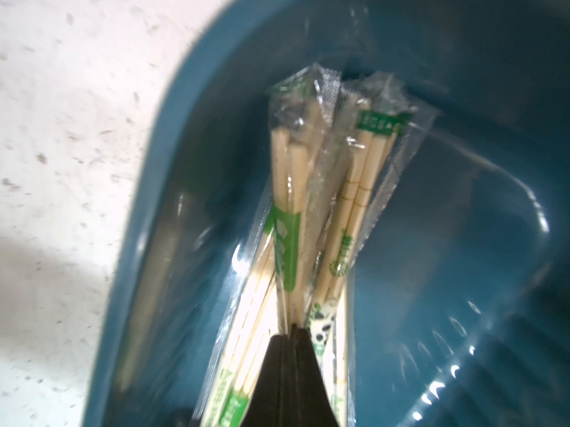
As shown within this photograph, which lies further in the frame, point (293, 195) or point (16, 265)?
point (16, 265)

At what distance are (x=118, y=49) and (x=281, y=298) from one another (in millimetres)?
119

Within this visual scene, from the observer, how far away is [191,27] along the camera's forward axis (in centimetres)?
9.8

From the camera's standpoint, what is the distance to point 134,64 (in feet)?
0.336

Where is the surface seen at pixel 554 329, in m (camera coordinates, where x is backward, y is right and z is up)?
(-0.101, 0.110, -0.044)

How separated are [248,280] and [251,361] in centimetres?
4.2

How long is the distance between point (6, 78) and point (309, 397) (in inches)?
6.51

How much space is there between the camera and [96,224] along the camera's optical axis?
12.2cm

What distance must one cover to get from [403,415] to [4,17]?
0.865 ft

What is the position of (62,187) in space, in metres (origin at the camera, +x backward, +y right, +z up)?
(-0.118, -0.106, 0.012)

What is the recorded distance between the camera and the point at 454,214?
0.354 ft

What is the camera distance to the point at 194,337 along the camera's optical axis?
0.129 m

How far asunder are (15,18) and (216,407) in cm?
19.1

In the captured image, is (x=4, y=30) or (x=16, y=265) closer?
(x=4, y=30)

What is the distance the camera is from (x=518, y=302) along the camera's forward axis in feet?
0.371

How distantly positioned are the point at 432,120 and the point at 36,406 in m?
0.262

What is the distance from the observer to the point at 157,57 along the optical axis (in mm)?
102

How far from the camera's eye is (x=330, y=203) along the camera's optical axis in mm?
101

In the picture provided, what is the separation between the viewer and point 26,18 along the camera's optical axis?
9.9cm

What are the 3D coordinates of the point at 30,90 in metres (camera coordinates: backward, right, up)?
(-0.106, -0.111, 0.050)

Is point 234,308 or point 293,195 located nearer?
point 293,195
